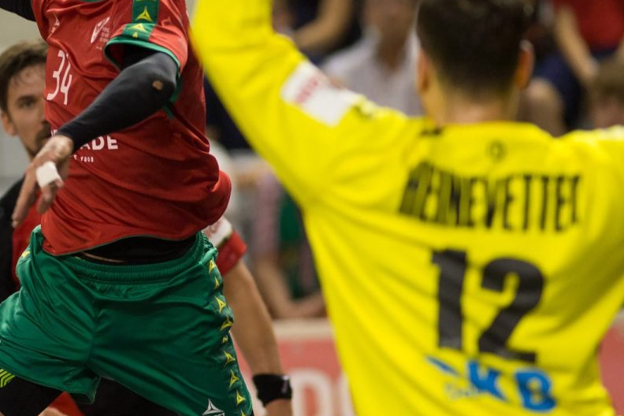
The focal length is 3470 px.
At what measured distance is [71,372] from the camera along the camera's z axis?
9447 mm

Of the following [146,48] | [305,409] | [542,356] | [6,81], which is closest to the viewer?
[542,356]

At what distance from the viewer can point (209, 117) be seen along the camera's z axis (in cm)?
2023

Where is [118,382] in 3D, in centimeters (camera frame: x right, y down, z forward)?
(-56, 51, 1008)

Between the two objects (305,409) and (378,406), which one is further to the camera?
(305,409)

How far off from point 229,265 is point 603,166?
3.76 m

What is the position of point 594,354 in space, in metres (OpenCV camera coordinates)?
(0.60, 0.31, 7.42)

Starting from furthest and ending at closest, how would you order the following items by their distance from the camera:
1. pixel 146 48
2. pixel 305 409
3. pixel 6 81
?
pixel 305 409 > pixel 6 81 > pixel 146 48

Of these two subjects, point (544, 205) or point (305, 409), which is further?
point (305, 409)

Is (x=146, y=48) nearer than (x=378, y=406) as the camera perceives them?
No

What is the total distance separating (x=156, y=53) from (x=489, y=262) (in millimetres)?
1793

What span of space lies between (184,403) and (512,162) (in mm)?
2385

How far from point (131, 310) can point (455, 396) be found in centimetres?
230

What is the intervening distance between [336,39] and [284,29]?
32 cm

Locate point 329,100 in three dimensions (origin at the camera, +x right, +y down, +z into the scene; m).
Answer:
(0.04, -0.23, 7.55)

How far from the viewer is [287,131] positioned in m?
7.52

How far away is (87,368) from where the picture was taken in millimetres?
9566

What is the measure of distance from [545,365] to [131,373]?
245cm

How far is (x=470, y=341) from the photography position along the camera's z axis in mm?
7295

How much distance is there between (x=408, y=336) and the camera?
7406 millimetres

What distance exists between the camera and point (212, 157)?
978 centimetres

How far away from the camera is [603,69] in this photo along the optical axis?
17916 mm

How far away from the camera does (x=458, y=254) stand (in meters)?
7.31
